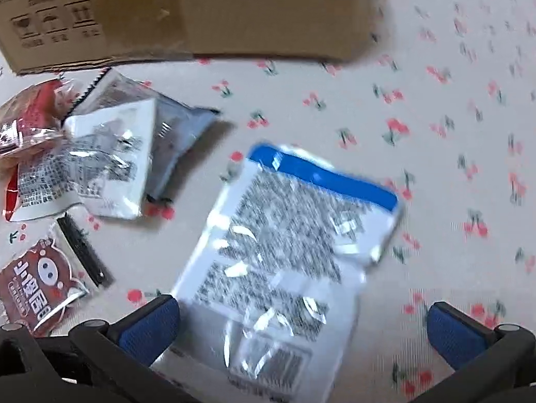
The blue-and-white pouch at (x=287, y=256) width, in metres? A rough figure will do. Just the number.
0.07
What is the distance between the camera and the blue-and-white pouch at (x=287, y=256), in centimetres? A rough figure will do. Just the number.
17
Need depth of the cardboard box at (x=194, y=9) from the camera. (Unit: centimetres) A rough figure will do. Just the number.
19
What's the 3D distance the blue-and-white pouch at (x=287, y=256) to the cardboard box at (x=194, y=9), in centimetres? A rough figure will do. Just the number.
14
